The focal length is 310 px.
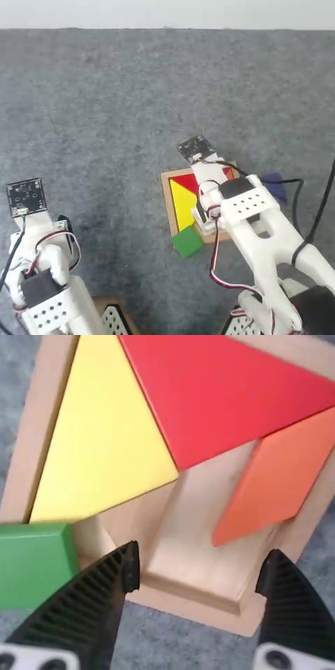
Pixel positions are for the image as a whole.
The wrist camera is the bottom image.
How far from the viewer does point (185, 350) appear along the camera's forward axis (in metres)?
0.108

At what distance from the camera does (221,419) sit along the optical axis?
115mm

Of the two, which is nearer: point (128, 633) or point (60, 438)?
point (60, 438)

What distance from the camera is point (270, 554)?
0.372 feet

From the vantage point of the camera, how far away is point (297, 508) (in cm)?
12.6

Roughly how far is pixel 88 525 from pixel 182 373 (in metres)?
0.072

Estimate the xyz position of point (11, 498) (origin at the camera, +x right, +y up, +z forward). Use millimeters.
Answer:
(-61, 2, 123)

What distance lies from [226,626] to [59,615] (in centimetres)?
8.3

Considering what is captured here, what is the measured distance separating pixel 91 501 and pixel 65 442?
0.080ft

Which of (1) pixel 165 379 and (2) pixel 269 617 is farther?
(1) pixel 165 379

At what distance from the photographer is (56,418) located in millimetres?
115

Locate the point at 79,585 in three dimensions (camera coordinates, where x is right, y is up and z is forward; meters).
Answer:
(-0.027, -0.026, 0.098)

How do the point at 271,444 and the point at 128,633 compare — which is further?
the point at 128,633

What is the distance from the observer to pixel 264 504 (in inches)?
4.97

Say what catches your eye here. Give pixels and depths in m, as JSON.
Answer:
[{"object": "square wooden tray", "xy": [24, 468], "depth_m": 0.119}, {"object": "green square", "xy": [26, 561], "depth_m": 0.120}, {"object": "red triangle", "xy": [227, 392], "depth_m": 0.113}, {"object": "orange parallelogram", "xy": [276, 478], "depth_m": 0.122}, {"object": "yellow triangle", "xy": [102, 440], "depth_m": 0.117}]

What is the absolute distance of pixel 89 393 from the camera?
11.2 cm

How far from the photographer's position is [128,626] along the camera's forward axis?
6.00 inches

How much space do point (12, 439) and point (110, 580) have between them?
69 millimetres
